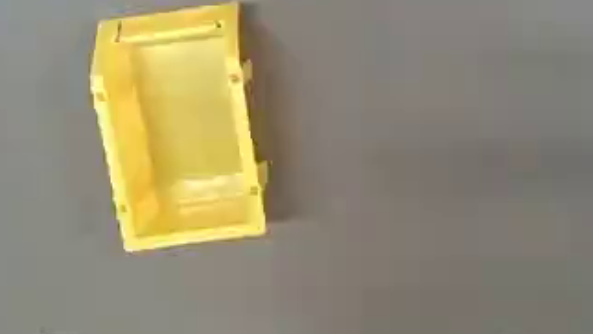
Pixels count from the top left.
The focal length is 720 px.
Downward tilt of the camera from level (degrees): 75
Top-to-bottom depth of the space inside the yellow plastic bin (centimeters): 7.1
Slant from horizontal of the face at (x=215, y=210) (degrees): 81
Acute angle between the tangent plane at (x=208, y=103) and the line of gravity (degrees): 89
